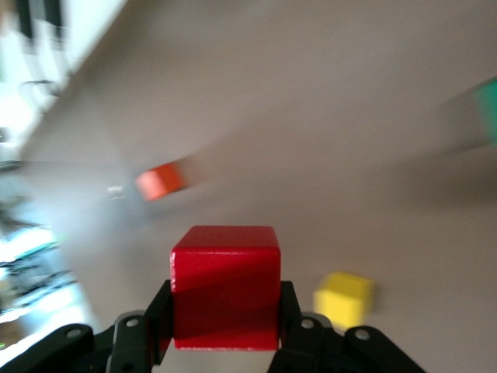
1. Give me the width of the red block at pixel <225, 284>, please. A rough figure will do. Tell me briefly.
The red block at pixel <225, 284> measures 5 centimetres across.
2. what depth is the red block at pixel <225, 284> at
A rough figure will do. Use a full sentence.
The distance between the camera and the red block at pixel <225, 284> comes out to 14 centimetres.
